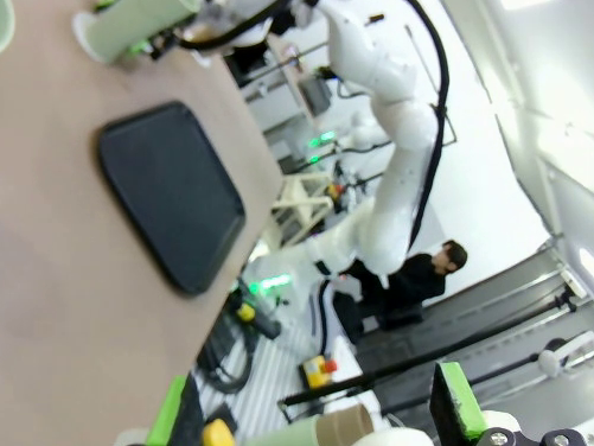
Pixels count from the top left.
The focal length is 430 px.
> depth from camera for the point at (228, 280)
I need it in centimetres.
69
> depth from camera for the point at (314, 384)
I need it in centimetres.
111
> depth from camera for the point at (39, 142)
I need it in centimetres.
40
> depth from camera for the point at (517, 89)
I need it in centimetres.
386
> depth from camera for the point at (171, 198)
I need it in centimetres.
62
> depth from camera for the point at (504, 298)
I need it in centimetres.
377
